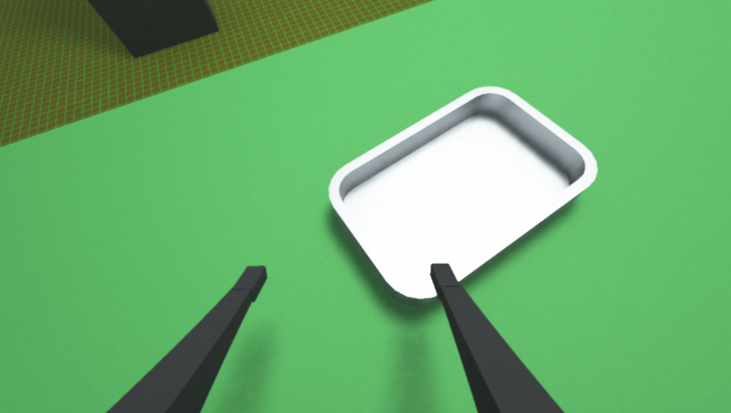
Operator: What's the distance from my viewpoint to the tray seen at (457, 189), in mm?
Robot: 241 mm
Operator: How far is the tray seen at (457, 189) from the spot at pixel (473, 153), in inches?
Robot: 1.4 in
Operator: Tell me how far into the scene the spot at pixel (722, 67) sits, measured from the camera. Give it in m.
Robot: 0.279 m
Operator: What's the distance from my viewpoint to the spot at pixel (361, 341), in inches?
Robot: 7.9 in
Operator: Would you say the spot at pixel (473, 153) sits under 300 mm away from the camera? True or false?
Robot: true
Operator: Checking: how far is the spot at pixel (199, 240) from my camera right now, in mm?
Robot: 241 mm
